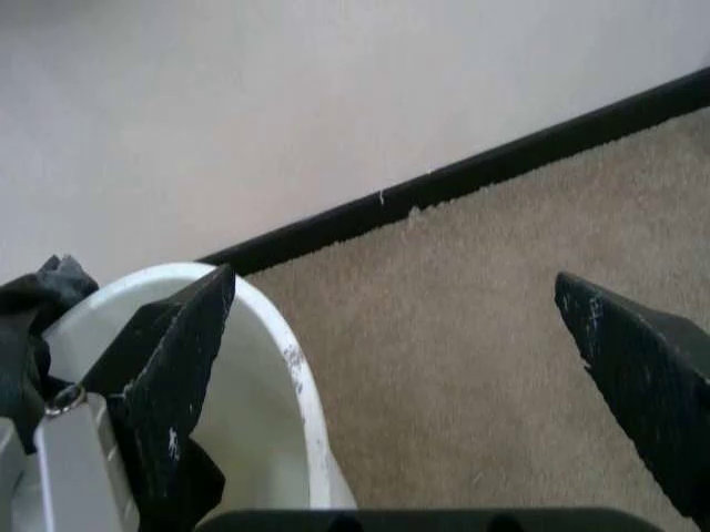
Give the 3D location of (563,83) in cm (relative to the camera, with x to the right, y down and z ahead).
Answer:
(28.6, -18.8, 48.0)

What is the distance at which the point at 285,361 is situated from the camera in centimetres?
20.5

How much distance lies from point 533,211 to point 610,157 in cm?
13.9

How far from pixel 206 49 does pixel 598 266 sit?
514 mm

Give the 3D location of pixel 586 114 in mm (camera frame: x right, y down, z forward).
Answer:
(346, -171, 523)

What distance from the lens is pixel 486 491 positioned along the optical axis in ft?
1.272

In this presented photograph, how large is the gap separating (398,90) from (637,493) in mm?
412

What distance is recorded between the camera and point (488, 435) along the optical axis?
0.412m

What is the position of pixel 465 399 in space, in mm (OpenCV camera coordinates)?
(138, 119, 436)

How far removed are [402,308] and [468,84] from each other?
237mm

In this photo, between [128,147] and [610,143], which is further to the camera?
[610,143]

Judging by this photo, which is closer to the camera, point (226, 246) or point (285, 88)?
point (285, 88)

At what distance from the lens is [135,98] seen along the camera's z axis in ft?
1.269

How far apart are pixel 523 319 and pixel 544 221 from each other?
13.0cm

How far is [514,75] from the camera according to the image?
0.457 metres

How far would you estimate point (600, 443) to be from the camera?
1.255 ft

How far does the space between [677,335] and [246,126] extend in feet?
1.402

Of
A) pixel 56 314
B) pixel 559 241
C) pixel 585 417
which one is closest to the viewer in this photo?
pixel 56 314

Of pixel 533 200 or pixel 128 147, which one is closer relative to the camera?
pixel 128 147

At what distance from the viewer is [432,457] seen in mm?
416

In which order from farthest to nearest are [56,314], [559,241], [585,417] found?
[559,241] > [585,417] > [56,314]

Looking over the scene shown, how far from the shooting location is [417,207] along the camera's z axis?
1.867 feet

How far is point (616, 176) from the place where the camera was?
20.59 inches
